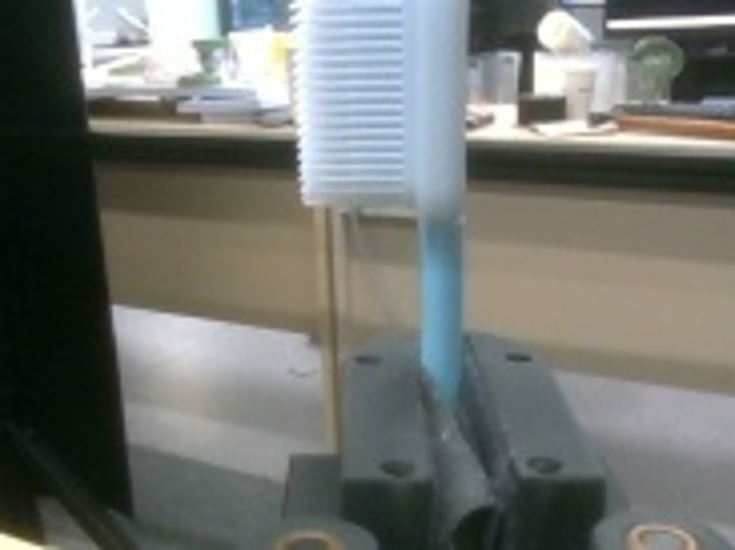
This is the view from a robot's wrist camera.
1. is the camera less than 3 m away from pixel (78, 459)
Yes
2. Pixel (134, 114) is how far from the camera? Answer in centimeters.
Pixel (134, 114) sits about 184.5 cm away.
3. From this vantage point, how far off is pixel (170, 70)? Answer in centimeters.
Maybe 211.8 cm.
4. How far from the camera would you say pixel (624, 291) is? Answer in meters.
Depth: 1.523 m.
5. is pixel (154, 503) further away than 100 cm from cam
Yes
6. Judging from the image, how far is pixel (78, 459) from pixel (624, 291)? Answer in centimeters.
About 98.2 cm, straight-line.
